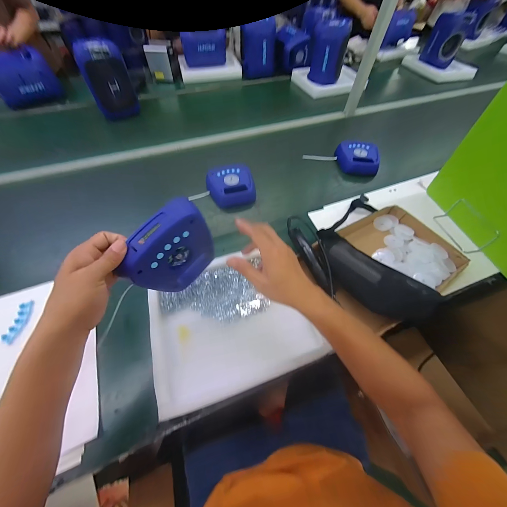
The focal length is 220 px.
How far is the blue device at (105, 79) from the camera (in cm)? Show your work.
Opposite edges: (89, 38), (125, 119)
Physical span ≈ 39.7 cm
Apparent span = √((125 − 89)² + (119 − 38)²) = 89 px
Depth = focal length × physical span / apparent span = 220 × 39.7 / 89 = 98.1 cm
